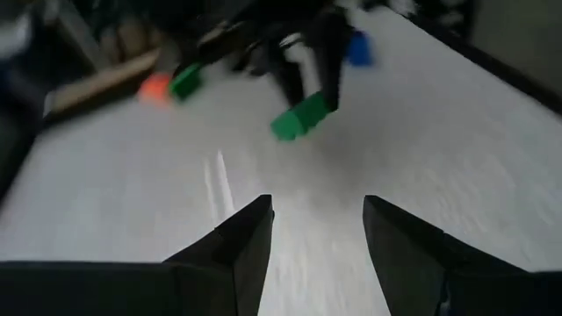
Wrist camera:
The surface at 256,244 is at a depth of eight centimetres.
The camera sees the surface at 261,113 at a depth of forty-one centimetres.
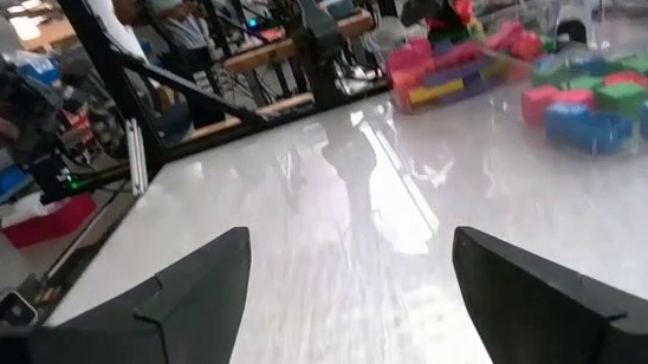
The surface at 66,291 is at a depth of forty-six centimetres.
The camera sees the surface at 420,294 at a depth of twenty-eight centimetres.
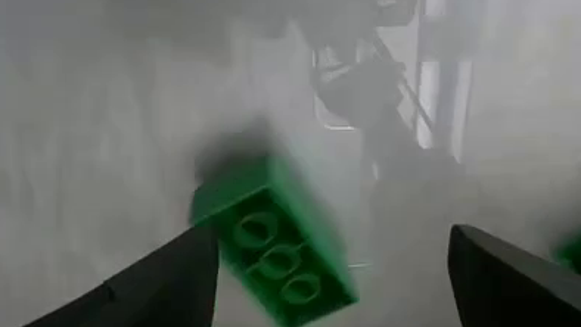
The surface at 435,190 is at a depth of eighteen centimetres.
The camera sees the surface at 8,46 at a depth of fourteen centimetres.
